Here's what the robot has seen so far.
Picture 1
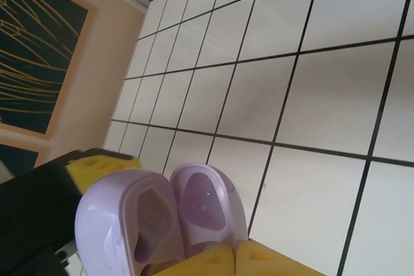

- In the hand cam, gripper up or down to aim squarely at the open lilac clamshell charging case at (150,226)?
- up
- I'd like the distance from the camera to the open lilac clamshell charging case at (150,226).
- 0.089 m
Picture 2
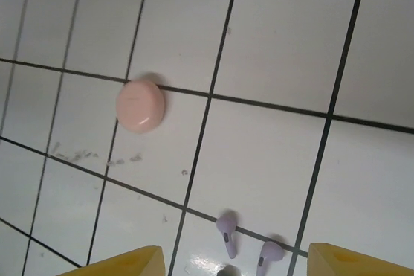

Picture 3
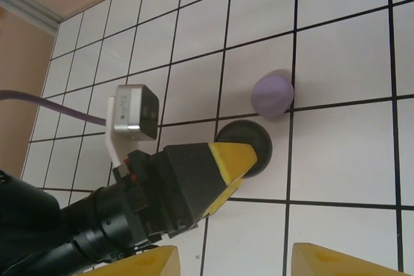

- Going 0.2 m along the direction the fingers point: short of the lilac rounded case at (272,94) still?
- yep
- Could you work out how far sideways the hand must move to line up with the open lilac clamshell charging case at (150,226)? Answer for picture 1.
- left: 0.026 m
